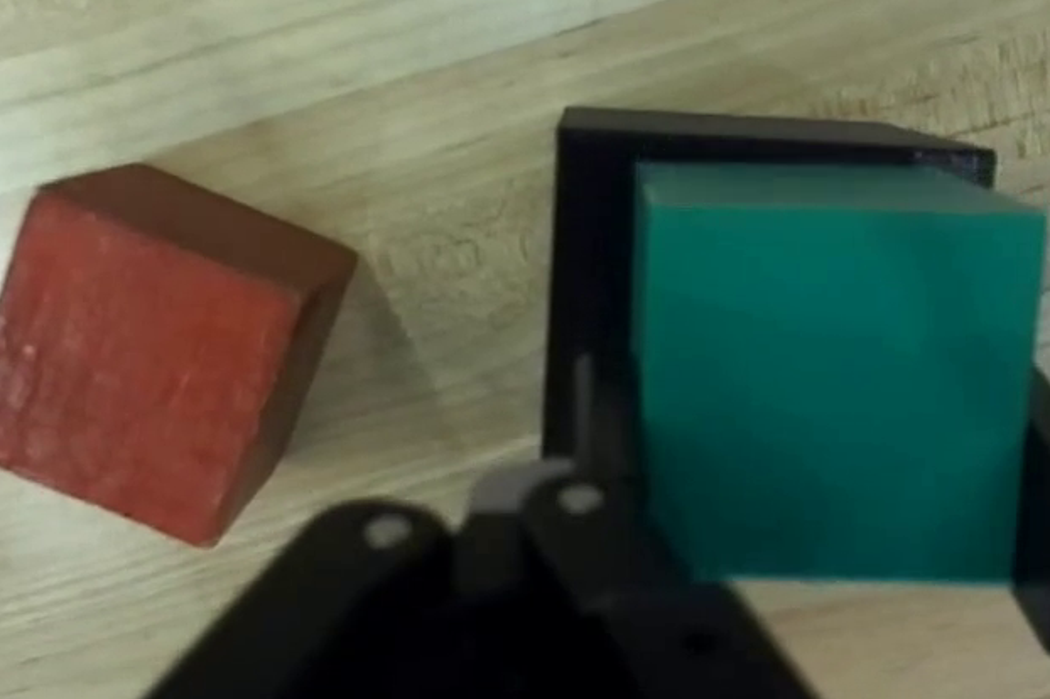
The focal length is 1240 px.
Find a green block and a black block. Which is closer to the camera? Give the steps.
Green block: pixel (834, 277), depth: about 14.5 cm
Black block: pixel (610, 139), depth: about 18.6 cm
Compare the depths: 14.5 < 18.6
Answer: green block
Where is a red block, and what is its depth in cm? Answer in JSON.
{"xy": [174, 294], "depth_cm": 21.1}
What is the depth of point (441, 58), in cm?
25.4
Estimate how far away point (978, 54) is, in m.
0.25
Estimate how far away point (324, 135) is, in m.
0.26
